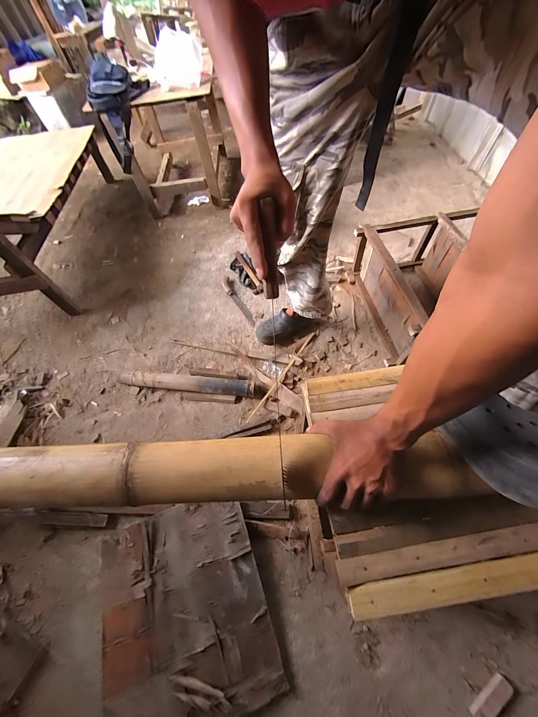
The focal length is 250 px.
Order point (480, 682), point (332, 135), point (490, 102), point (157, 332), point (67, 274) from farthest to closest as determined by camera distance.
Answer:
1. point (67, 274)
2. point (157, 332)
3. point (480, 682)
4. point (332, 135)
5. point (490, 102)

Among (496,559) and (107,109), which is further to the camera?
(107,109)

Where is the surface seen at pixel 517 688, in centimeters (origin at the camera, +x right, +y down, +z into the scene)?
(56.1, 74.4, 57.1)

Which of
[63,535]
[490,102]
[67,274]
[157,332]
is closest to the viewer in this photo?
[490,102]

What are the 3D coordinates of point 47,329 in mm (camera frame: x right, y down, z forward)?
(-1092, -142, 1249)

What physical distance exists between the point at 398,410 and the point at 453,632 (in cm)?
77.6

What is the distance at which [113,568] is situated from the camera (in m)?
0.71

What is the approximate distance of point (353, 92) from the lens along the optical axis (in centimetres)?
37.5

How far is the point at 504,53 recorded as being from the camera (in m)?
0.24

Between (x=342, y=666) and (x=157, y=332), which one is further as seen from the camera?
(x=157, y=332)

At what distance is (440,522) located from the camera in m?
0.40

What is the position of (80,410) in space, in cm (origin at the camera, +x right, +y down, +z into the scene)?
(-74.4, 20.6, 100.0)

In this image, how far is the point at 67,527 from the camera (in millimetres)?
781

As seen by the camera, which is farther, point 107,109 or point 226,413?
point 107,109

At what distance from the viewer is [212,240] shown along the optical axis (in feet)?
4.98

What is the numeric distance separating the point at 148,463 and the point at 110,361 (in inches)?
35.99

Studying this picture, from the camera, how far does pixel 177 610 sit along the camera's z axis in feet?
2.13

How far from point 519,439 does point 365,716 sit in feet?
2.55

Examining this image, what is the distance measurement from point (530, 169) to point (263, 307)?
3.684 feet

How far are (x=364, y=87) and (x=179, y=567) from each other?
108.3 centimetres

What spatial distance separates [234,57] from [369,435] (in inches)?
19.32

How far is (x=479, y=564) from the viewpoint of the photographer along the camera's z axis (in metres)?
0.37

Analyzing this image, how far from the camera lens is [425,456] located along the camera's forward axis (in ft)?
1.18
